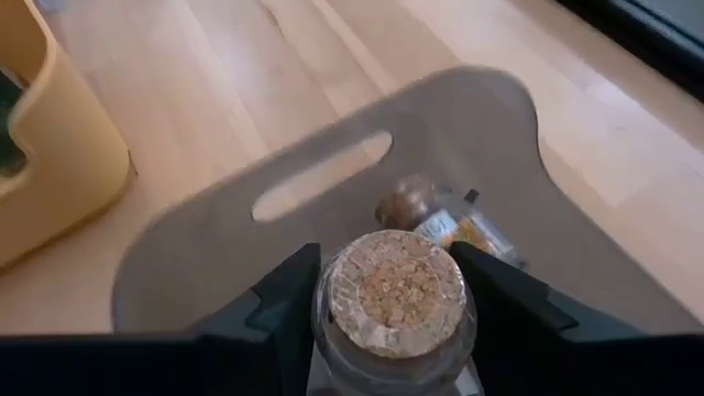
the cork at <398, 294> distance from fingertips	3.4cm
